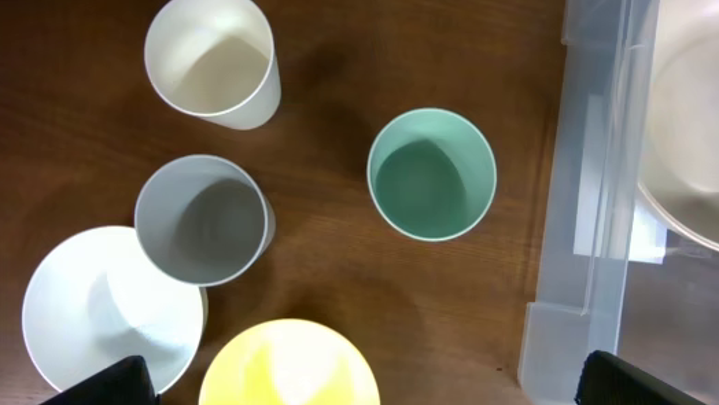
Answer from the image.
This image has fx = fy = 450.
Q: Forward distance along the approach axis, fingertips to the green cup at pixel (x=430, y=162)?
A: 24.9 centimetres
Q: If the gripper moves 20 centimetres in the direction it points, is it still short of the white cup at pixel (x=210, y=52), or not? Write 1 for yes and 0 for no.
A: 1
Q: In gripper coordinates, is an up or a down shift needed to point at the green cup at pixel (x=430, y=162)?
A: Down
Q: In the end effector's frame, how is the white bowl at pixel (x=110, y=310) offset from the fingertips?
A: Left 19.7 centimetres / down 13.6 centimetres / forward 19.9 centimetres
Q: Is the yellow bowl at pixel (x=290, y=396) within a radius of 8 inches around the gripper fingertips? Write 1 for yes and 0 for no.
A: 0
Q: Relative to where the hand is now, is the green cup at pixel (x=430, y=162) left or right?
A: Right
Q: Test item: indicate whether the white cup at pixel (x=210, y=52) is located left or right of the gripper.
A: Left
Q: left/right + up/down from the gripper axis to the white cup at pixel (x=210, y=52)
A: Left 11.6 centimetres / up 4.0 centimetres
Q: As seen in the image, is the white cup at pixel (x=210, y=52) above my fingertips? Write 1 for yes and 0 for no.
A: 1
